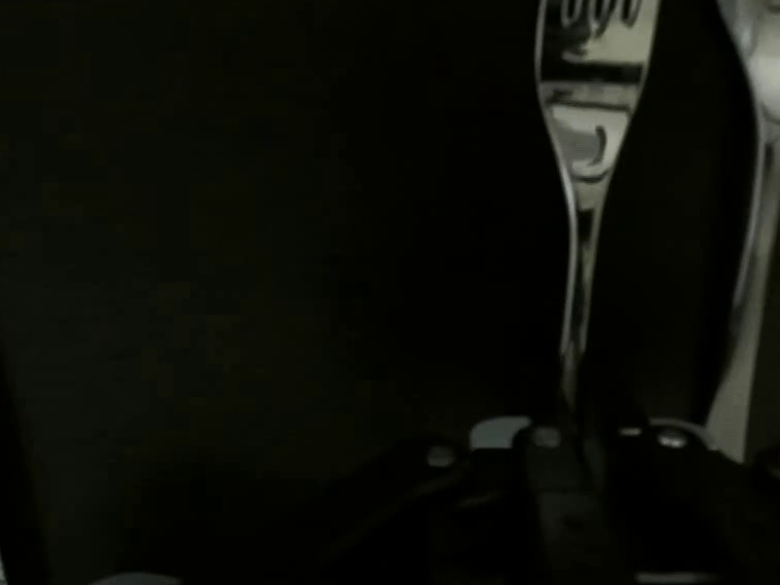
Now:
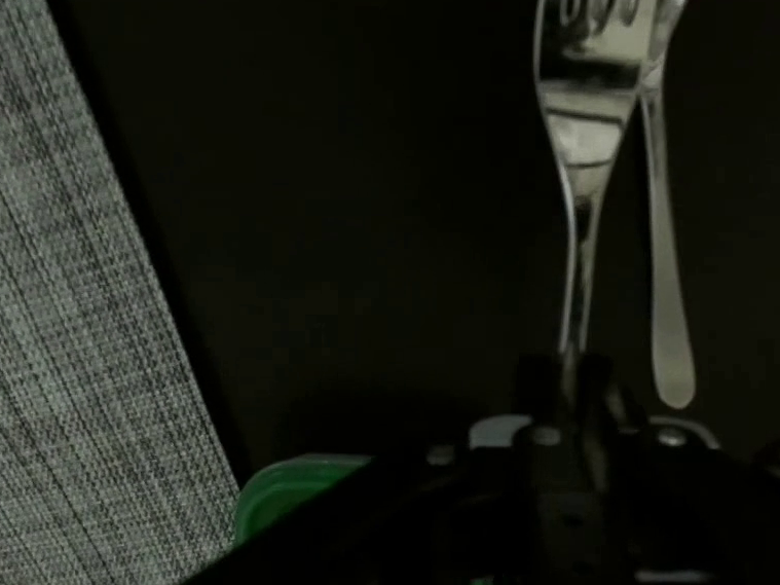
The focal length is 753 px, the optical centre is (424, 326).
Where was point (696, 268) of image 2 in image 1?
[773, 399]
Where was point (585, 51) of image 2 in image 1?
moved
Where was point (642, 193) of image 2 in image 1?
[726, 275]
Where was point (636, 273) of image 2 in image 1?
[688, 390]
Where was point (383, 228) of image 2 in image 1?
[325, 248]
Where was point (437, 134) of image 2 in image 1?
[440, 117]
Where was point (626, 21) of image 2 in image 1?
moved
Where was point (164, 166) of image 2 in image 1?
out of view
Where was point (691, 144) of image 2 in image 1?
out of view
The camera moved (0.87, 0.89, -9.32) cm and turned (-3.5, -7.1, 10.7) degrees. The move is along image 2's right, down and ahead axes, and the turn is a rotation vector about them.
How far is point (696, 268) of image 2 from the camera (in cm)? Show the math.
In image 1: (773, 399)
Lens distortion: small
With the camera's turn undone = (773, 399) rotated by (3.5, 7.1, -10.7) degrees = (897, 277)
Disparity in x = 897 - 696 = 201 px
Pixels from centre = 897 - 424 = 473 px
Depth = (focal length · move right - pixels from centre · move ahead) / disparity = (753 · 0.87 - 473 · (-9.32)) / 201 = (655.11 - (-4408.36)) / 201 = 5063.47 / 201 = 25.2 cm
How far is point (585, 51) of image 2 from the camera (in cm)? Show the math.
In image 1: it moved, so can't triangulate
Depth ≈ 14.7 cm
